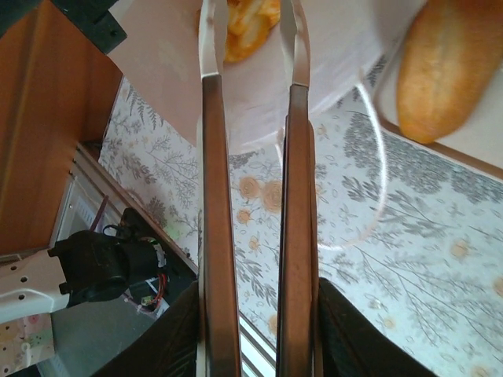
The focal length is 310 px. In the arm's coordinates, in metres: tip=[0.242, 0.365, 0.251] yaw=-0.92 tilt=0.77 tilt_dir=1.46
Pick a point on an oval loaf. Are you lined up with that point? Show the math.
Oval loaf: at (440, 71)
Spot straight below the gripper: (259, 293)
Error right in the image ≈ 0.040 m
Error up in the image ≈ 0.124 m
Image right, in the arm's axes = (cos(yaw), sin(yaw)) = (cos(-0.92), sin(-0.92)) = (0.606, -0.796)
Image up, in the arm's axes = (-sin(yaw), cos(yaw)) = (0.796, 0.606)
Move = error right * image right + error up * image up = 0.040 * (0.606, -0.796) + 0.124 * (0.796, 0.606) = (0.123, 0.043) m
New position = tip + move = (0.242, 0.365) + (0.123, 0.043) = (0.365, 0.408) m
Distance to move = sqrt(0.123^2 + 0.043^2) = 0.130 m
Lined up (within 0.02 m)? 0.130 >= 0.02, so no
